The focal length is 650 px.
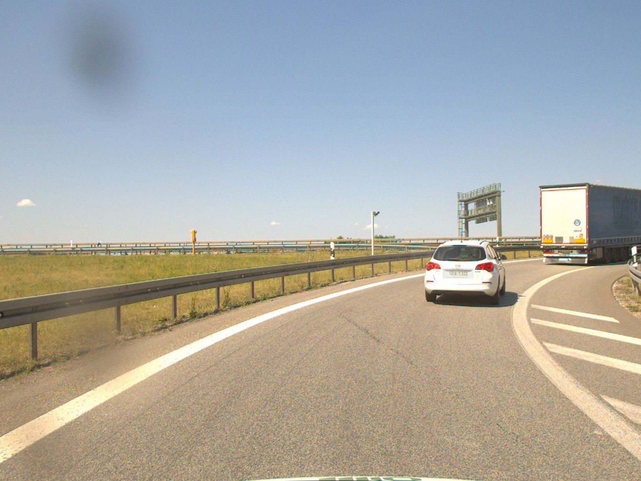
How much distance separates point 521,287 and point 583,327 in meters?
8.63

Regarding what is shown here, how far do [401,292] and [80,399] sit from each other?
12.9 metres

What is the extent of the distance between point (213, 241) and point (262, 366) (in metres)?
53.5

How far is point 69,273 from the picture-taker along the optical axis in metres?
24.9

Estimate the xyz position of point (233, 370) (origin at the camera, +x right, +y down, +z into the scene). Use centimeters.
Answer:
(-99, 141, 742)

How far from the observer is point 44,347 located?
8942 millimetres

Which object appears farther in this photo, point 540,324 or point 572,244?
point 572,244

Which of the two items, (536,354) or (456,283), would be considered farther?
(456,283)

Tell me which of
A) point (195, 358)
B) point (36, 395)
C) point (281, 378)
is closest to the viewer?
point (36, 395)

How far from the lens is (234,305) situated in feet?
45.7

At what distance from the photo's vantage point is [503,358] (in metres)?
8.48

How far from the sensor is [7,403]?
5.76m

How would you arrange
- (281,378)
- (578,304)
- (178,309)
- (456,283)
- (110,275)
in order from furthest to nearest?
(110,275) → (578,304) → (456,283) → (178,309) → (281,378)

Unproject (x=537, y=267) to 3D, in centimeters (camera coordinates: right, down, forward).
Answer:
(1048, 123, 3107)

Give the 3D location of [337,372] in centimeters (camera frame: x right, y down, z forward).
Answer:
(20, 143, 739)

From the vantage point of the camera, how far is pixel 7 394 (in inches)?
244

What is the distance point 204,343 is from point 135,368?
1966 mm

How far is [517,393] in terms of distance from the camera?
6.59m

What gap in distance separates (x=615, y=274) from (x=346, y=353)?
21.2 m

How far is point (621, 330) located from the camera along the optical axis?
36.9 feet

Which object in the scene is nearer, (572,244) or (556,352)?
(556,352)

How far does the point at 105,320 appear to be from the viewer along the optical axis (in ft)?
38.2

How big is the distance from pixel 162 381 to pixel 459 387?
10.1 feet
